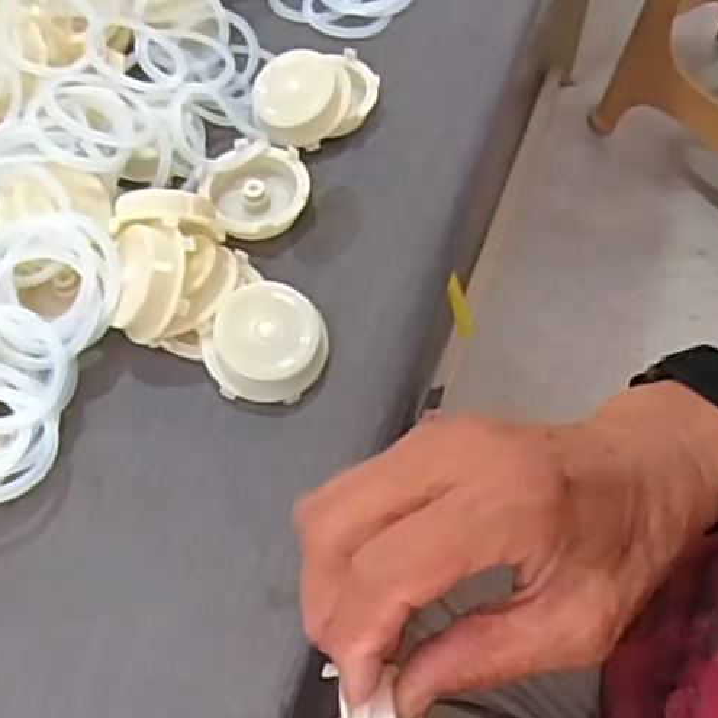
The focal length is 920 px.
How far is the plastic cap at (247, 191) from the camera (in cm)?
48.7
